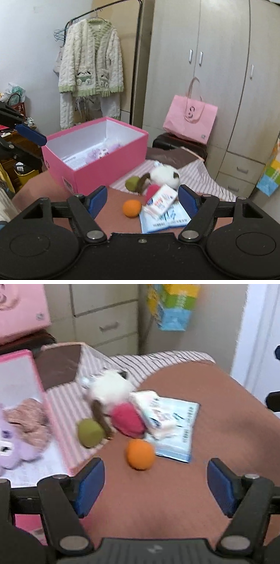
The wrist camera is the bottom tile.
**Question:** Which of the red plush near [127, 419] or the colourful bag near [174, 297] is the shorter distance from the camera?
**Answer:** the red plush

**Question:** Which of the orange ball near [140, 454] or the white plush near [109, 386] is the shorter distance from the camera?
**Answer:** the orange ball

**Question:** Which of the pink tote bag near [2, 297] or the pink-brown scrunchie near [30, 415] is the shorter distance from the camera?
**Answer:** the pink-brown scrunchie

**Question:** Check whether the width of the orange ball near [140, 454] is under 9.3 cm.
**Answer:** yes

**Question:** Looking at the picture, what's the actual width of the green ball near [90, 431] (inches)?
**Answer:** 1.5 in

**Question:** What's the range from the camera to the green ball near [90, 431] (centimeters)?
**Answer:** 39.4 cm

